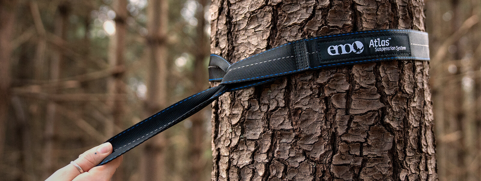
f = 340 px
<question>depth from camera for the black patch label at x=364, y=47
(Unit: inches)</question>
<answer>16.9 in.</answer>
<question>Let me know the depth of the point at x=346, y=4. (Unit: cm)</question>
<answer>44.4 cm.</answer>
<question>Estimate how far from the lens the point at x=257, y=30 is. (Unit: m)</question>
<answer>0.479 m.</answer>
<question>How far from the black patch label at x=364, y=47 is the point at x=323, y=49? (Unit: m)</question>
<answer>0.051 m.</answer>
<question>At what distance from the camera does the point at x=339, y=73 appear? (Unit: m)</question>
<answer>0.436 m.</answer>
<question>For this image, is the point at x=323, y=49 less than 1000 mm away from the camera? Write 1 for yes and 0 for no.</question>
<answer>1</answer>
